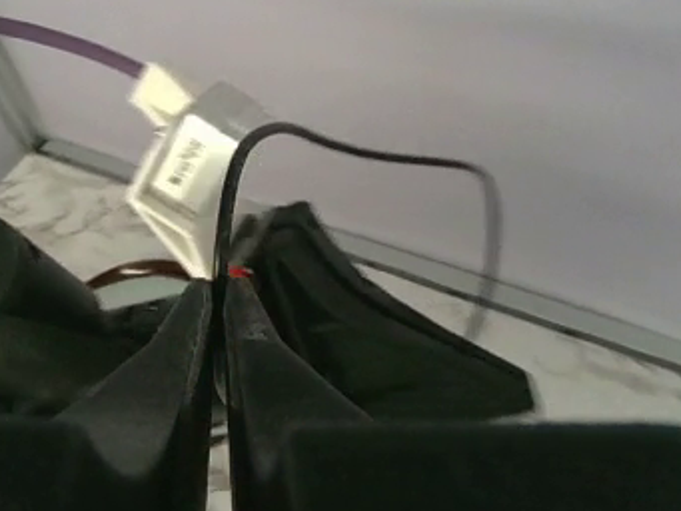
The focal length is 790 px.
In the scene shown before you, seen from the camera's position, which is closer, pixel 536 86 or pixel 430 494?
pixel 430 494

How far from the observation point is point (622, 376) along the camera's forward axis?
665 millimetres

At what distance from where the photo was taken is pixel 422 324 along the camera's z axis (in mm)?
318

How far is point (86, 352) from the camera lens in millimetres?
289

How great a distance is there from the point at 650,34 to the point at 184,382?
0.471 metres

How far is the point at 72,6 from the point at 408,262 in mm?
419

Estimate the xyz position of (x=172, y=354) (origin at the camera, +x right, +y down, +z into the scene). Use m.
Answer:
(-0.022, 0.013, 0.103)

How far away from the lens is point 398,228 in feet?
2.522

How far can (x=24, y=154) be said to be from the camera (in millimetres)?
978

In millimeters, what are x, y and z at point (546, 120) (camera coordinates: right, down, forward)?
(146, -98, 583)

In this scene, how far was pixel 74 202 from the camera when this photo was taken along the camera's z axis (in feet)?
2.879

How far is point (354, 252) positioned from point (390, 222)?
4.8 centimetres

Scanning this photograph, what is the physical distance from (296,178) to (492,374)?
0.499 metres

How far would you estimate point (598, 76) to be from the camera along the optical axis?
533 millimetres

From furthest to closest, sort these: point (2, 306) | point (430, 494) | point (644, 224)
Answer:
point (644, 224), point (2, 306), point (430, 494)

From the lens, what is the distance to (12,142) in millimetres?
968

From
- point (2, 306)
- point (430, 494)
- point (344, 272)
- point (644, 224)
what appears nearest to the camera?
point (430, 494)

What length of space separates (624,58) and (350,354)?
31.4 cm

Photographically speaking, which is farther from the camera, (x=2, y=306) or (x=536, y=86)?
(x=536, y=86)

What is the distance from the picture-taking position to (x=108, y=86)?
827 mm

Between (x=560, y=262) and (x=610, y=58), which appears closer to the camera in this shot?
(x=610, y=58)

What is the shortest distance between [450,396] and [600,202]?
1.154ft

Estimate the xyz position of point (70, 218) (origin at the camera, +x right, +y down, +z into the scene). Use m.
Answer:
(-0.306, -0.041, 0.862)
